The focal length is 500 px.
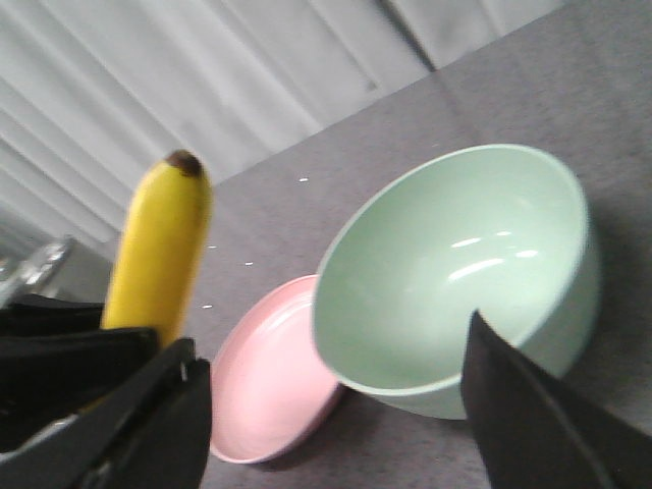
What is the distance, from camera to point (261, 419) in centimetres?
46.3

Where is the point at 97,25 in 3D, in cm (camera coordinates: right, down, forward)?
(-37.9, -34.7, 84.9)

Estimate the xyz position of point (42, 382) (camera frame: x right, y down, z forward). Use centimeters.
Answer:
(-12.5, 6.7, 22.6)

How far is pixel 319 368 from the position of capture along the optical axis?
1.502 feet

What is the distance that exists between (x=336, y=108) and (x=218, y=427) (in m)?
0.549

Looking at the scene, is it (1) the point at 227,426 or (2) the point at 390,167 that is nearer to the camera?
(1) the point at 227,426

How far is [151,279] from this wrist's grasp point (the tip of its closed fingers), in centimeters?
15.3

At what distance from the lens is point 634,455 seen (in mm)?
66

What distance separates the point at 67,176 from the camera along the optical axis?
3.948 feet

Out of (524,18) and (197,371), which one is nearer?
(197,371)

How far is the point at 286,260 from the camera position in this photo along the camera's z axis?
649 mm

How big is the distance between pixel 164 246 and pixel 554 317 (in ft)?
0.618

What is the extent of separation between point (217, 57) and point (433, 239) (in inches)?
22.76

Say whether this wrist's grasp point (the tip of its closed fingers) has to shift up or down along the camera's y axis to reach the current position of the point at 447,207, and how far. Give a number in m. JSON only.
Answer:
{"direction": "up", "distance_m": 0.052}

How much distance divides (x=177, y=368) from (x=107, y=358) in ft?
0.527

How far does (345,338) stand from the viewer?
365 millimetres

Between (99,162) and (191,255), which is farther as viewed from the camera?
(99,162)

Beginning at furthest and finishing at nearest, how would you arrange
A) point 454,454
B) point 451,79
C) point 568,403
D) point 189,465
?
point 451,79 → point 454,454 → point 189,465 → point 568,403

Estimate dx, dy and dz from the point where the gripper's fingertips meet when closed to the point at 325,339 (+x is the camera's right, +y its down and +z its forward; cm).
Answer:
(-0.1, 4.2, 23.2)

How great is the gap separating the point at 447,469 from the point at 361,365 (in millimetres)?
83

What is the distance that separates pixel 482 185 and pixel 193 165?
231mm

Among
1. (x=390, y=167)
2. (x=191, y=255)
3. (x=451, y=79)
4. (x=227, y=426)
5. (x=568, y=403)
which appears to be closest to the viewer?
(x=568, y=403)

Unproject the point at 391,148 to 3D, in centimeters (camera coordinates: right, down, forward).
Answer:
(9.2, -11.3, 67.1)

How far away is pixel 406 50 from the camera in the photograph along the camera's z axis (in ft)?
2.402

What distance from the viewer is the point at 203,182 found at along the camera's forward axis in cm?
23.3

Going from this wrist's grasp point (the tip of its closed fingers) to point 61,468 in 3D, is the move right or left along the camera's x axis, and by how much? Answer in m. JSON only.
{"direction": "left", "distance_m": 0.037}

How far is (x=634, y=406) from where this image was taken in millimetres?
278
